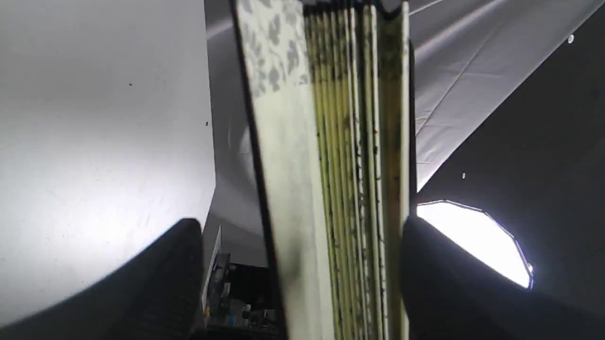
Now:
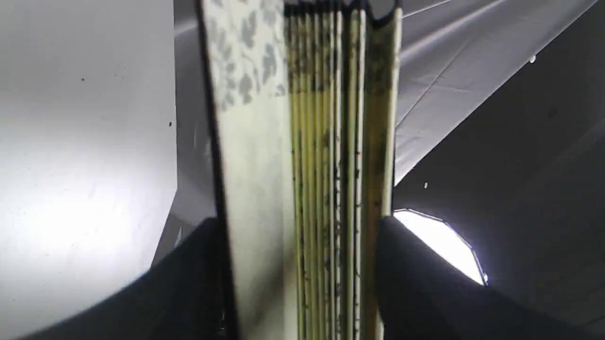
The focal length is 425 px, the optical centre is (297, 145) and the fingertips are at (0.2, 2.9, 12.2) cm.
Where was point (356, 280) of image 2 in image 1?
[380, 244]
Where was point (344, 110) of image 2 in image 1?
[361, 95]
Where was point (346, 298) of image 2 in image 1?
[372, 261]
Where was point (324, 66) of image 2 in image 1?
[341, 57]
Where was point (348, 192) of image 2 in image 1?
[369, 167]
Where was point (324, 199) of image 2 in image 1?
[348, 174]
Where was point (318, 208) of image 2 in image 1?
[343, 183]
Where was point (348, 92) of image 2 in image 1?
[364, 78]
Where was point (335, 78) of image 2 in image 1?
[351, 66]
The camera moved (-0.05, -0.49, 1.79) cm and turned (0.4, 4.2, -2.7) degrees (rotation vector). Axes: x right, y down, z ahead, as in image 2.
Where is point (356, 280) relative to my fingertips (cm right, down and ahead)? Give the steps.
Same point in image 1: (380, 244)
Lens distortion: small
Corrected for the turn = (380, 244) rotated by (-0.4, -4.2, 2.7) degrees = (343, 249)
Disparity in y = 249 − 280 = -31 px
Pixels from centre = 249 − 145 = 104 px
Depth = (focal length × move down − pixels from centre × move ahead) / disparity = (425 × (-0.49) − 104 × 1.79) / (-31) = (-208.25 − 186.16) / (-31) = -394.41 / (-31) = 12.7 cm
Right of the camera = (x − centre x) × depth / focal length = (356 − 297) × 12.7 / 425 = 1.8 cm
Down from the camera = (y − centre y) × depth / focal length = (280 − 145) × 12.7 / 425 = 4.0 cm
Offset = (right, down, depth) − fingertips = (1.8, 4.0, 12.7) − (0.2, 2.9, 12.2) = (1.6, 1.1, 0.5) cm
Between the fingers? maybe
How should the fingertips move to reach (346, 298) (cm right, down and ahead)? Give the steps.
Same point in image 1: (372, 261)
Lens distortion: small
Corrected for the turn = (372, 261) rotated by (-0.4, -4.2, 2.7) degrees = (335, 266)
Disparity in y = 266 − 298 = -32 px
Pixels from centre = 266 − 145 = 121 px
Depth = (focal length × move down − pixels from centre × move ahead) / disparity = (425 × (-0.49) − 121 × 1.79) / (-32) = (-208.25 − 216.59) / (-32) = -424.84 / (-32) = 13.3 cm
Right of the camera = (x − centre x) × depth / focal length = (346 − 297) × 13.3 / 425 = 1.5 cm
Down from the camera = (y − centre y) × depth / focal length = (298 − 145) × 13.3 / 425 = 4.8 cm
Offset = (right, down, depth) − fingertips = (1.5, 4.8, 13.3) − (0.2, 2.9, 12.2) = (1.3, 1.9, 1.1) cm
Between the fingers? no
